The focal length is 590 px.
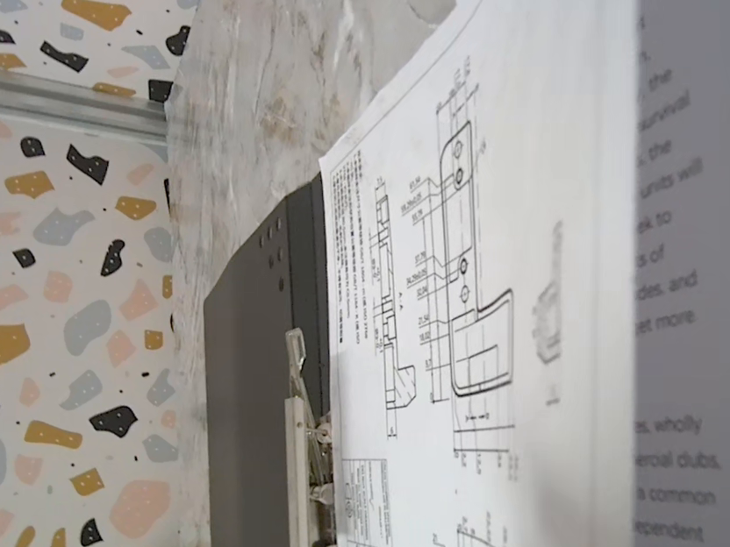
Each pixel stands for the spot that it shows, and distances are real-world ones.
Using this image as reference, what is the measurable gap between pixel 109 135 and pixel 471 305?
0.688m

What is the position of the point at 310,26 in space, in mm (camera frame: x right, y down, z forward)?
(-23, -109, 312)

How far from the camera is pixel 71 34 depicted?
0.655 m

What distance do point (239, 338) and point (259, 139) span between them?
11.5cm

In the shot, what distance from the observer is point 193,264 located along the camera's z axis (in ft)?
1.877

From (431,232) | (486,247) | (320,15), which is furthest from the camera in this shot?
(320,15)

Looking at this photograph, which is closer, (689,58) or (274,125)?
(689,58)

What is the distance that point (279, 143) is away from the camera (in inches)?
13.90

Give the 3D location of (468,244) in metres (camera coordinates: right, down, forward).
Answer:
(0.031, -0.007, 0.172)

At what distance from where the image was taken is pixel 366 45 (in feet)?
0.827

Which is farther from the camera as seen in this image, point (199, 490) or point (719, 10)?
point (199, 490)

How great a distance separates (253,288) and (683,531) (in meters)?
0.290

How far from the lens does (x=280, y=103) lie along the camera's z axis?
0.352 m

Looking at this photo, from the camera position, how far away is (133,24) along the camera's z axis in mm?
641

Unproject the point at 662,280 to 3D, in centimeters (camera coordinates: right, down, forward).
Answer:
(5.9, 0.1, 11.0)

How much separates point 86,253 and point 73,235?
22 millimetres

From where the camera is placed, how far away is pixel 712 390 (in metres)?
0.098

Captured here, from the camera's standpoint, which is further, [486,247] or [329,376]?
[329,376]

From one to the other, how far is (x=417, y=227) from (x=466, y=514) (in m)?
0.089

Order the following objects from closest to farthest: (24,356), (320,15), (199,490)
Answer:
(320,15)
(199,490)
(24,356)

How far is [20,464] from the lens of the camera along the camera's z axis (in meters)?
0.640

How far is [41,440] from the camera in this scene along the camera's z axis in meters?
0.653

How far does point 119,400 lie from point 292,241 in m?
0.472
